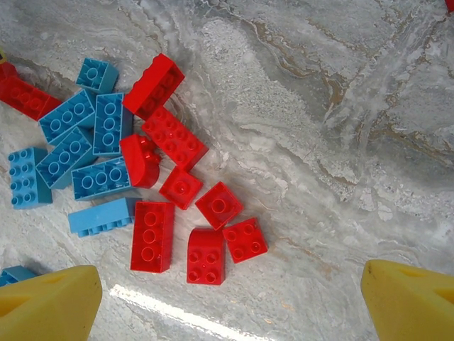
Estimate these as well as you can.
The vertical direction in the picture that takes the blue lego at (x=112, y=117) to the blue studded plastic brick at (x=30, y=191) is down.
To reach the blue lego at (x=112, y=117), the blue studded plastic brick at (x=30, y=191) would have to move horizontally in the image, toward the right.
Which way the blue studded plastic brick at (x=30, y=191) moves to reach the red lego at (x=158, y=82), left or right in the image: right.
Along the image's vertical axis, the red lego at (x=158, y=82) is displaced from the blue studded plastic brick at (x=30, y=191) in this direction: up.
